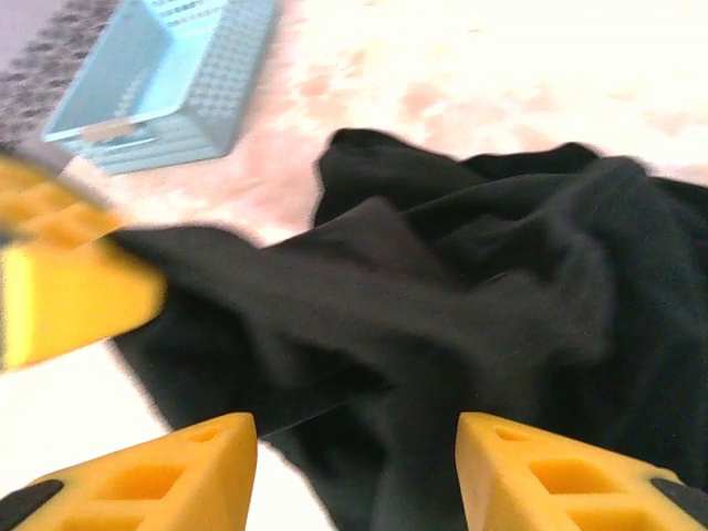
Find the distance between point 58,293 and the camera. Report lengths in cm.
10.8cm
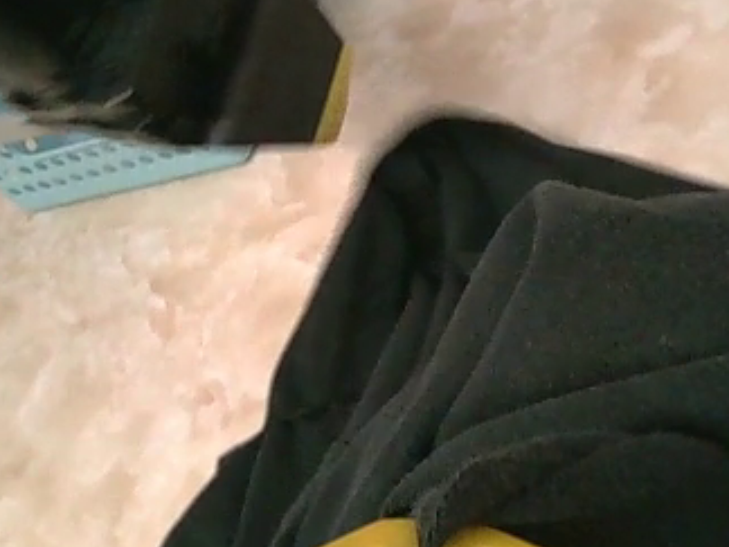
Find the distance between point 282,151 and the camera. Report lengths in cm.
48.9cm
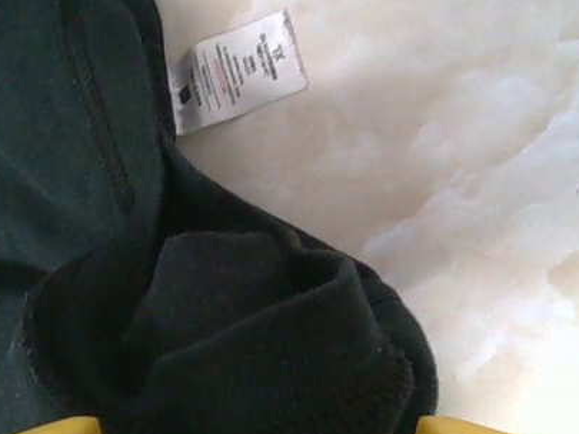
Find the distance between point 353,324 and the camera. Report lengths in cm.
10.4cm
